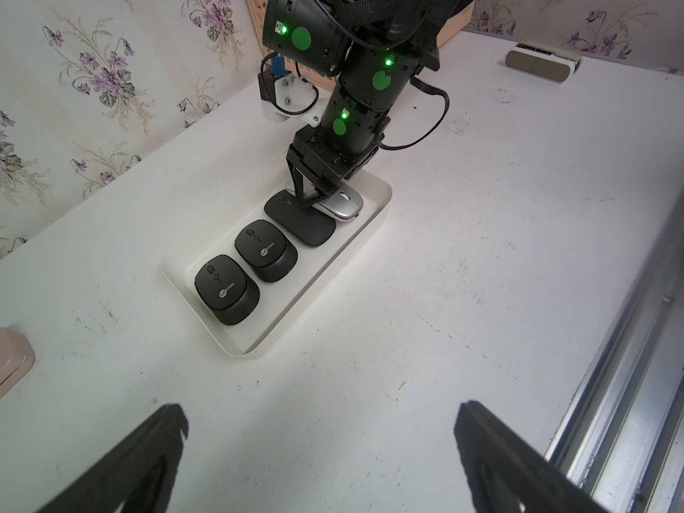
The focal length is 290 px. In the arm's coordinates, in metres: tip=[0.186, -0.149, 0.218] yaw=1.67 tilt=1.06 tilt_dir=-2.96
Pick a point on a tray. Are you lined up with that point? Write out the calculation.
Tray: pixel (245, 340)
Spot straight below the gripper: (356, 442)
Offset right in the image ≈ -0.122 m
Offset up in the image ≈ 0.095 m
Image right, in the arm's axes = (cos(yaw), sin(yaw)) = (cos(1.67), sin(1.67)) = (-0.099, 0.995)
Image up, in the arm's axes = (-sin(yaw), cos(yaw)) = (-0.995, -0.099)
Move = offset right × image right + offset up × image up = -0.122 × (-0.099, 0.995) + 0.095 × (-0.995, -0.099) = (-0.082, -0.131) m
New position = tip + move = (0.186, -0.149) + (-0.082, -0.131) = (0.104, -0.280) m
Length of the move = √((-0.082)² + (-0.131)²) = 0.155 m
Lined up (within 0.02 m)? 0.155 ≥ 0.02, so no
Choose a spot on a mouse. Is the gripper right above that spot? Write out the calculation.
Mouse: pixel (228, 289)
Spot straight below the gripper: (356, 442)
Offset right in the image ≈ -0.139 m
Offset up in the image ≈ 0.142 m
Image right, in the arm's axes = (cos(yaw), sin(yaw)) = (cos(1.67), sin(1.67)) = (-0.099, 0.995)
Image up, in the arm's axes = (-sin(yaw), cos(yaw)) = (-0.995, -0.099)
Move = offset right × image right + offset up × image up = -0.139 × (-0.099, 0.995) + 0.142 × (-0.995, -0.099) = (-0.128, -0.152) m
New position = tip + move = (0.186, -0.149) + (-0.128, -0.152) = (0.058, -0.301) m
Length of the move = √((-0.128)² + (-0.152)²) = 0.199 m
Lined up (within 0.02 m)? 0.199 ≥ 0.02, so no
